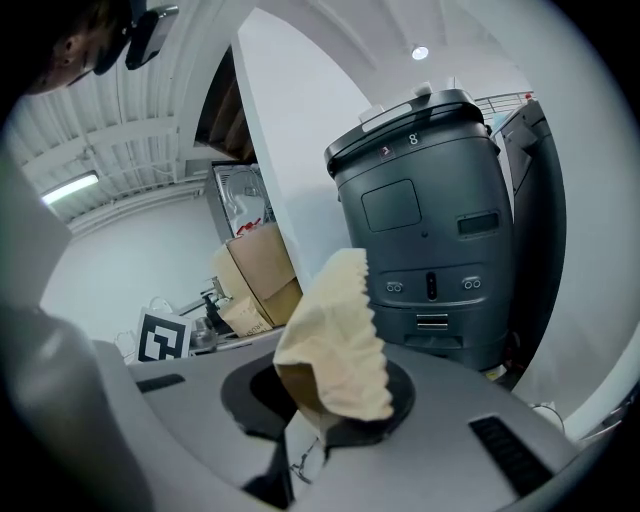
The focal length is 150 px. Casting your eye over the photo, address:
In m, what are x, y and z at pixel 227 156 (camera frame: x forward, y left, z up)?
(1.678, 1.314, 1.407)

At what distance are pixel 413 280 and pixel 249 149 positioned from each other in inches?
90.24

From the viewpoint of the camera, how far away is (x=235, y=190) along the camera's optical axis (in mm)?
1204

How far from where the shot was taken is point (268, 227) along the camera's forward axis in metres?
0.61

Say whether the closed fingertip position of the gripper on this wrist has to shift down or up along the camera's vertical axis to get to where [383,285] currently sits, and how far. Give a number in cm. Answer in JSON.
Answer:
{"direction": "down", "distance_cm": 4.5}

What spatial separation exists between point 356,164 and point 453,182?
0.898ft

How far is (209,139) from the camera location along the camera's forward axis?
139.4cm

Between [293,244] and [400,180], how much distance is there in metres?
0.43

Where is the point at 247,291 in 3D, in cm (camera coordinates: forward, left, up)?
(58.6, 30.9, -14.5)

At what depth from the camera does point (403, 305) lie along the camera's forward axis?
453 millimetres

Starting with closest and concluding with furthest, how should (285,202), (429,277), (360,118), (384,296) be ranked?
1. (429,277)
2. (384,296)
3. (285,202)
4. (360,118)

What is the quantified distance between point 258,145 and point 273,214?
94.6 centimetres

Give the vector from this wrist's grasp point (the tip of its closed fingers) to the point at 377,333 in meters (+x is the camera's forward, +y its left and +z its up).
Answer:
(0.480, -0.249, -0.278)

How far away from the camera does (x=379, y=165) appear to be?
14.56 inches

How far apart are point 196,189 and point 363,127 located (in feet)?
10.30

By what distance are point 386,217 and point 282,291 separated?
0.50m

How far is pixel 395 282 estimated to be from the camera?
1.487 ft

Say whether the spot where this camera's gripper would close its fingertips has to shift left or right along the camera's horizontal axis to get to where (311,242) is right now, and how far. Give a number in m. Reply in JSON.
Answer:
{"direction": "left", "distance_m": 0.034}

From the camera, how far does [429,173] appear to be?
0.986 feet

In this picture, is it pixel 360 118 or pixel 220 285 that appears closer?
pixel 220 285

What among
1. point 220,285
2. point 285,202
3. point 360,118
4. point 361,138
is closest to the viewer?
point 361,138

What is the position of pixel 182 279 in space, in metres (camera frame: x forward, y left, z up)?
(2.040, 2.394, -0.391)

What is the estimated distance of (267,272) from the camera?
580 mm

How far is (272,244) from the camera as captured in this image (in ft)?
2.00

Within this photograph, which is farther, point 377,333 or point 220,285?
point 220,285

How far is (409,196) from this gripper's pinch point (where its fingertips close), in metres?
0.40

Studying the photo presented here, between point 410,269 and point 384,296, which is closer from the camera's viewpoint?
point 410,269
